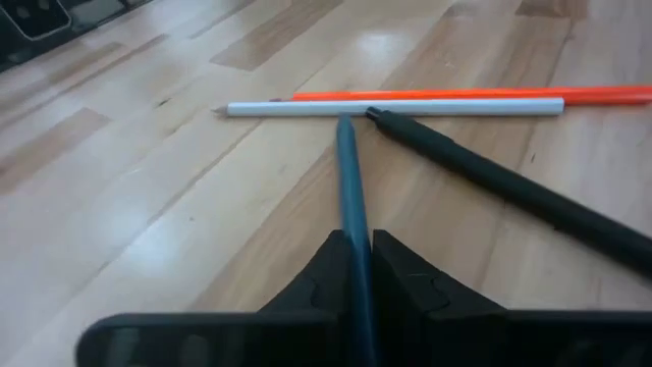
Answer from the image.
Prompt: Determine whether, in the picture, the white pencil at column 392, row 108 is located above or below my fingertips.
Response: above

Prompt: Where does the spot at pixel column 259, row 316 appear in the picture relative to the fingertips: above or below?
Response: below

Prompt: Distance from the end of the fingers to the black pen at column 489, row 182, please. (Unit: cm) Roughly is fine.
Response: 5

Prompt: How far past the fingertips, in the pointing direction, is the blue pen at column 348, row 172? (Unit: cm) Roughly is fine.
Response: 3

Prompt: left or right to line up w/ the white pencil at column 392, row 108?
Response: right

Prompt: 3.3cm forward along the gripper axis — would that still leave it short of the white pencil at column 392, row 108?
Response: yes

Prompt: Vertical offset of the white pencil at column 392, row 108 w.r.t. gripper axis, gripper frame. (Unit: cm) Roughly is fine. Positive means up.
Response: +3

